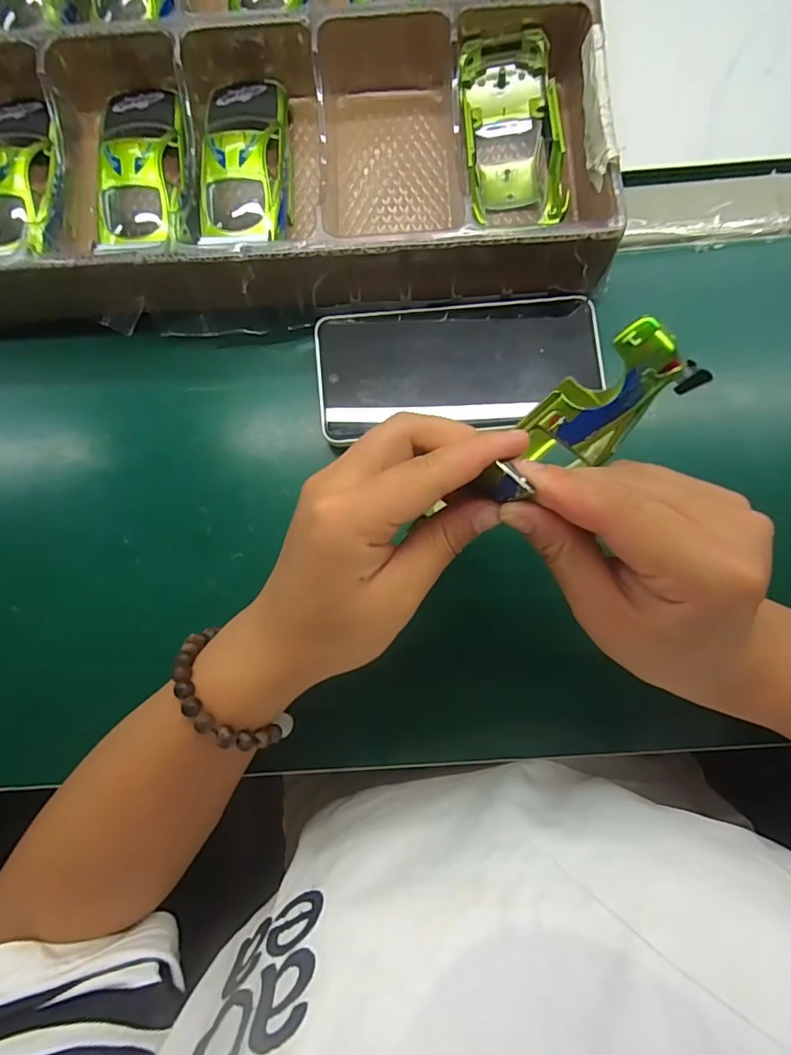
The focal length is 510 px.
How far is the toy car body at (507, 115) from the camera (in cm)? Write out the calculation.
Edges: (521, 30), (543, 225)
Physical size ≈ 11.8 cm
Apparent size = sqrt((543 - 521)^2 + (225 - 30)^2) = 196 px
Depth = focal length * physical size / apparent size = 510 * 11.8 / 196 = 30.7 cm
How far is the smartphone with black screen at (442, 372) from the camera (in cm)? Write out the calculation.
Edges: (318, 385), (600, 355)
Physical size ≈ 16.7 cm
Apparent size = sqrt((600 - 318)^2 + (385 - 355)^2) = 284 px
Depth = focal length * physical size / apparent size = 510 * 16.7 / 284 = 30.0 cm
